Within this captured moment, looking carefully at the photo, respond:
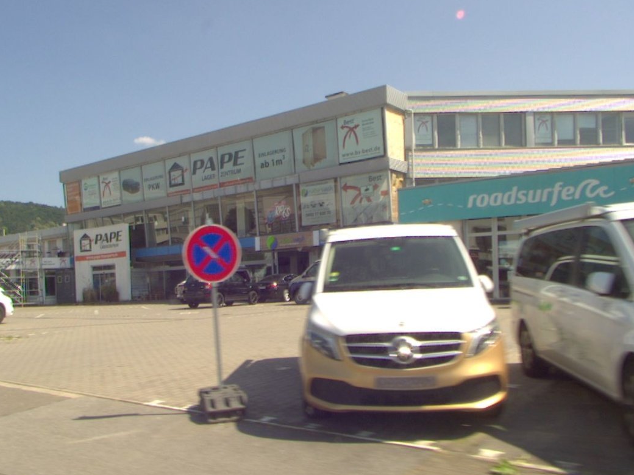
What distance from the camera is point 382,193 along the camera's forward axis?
33.4m

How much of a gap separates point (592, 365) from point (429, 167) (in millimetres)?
29785

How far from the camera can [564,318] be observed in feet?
20.9

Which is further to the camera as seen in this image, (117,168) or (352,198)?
(117,168)

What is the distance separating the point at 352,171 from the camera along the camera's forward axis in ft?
112

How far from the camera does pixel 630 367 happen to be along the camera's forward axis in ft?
16.4

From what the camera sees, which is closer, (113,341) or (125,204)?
(113,341)

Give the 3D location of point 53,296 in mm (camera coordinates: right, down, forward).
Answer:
(-22225, 4667, 48529)

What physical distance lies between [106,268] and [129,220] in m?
7.49

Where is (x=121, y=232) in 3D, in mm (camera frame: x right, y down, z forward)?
(-14591, -356, 43644)

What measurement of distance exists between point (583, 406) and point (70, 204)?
49.4m

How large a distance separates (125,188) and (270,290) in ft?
65.7

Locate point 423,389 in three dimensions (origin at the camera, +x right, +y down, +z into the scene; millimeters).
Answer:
(870, 1212, 4968)

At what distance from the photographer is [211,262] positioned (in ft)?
20.4

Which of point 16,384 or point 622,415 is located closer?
point 622,415

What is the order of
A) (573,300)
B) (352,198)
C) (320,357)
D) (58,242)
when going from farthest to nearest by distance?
(58,242), (352,198), (573,300), (320,357)

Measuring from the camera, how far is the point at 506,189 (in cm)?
2195

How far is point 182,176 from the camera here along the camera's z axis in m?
41.8

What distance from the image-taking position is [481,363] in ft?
17.0

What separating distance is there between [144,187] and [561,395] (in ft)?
134

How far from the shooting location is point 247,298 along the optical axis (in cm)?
2892

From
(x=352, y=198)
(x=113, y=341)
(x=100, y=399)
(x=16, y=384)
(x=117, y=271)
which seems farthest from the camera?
(x=117, y=271)

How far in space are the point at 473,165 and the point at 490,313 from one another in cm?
3098
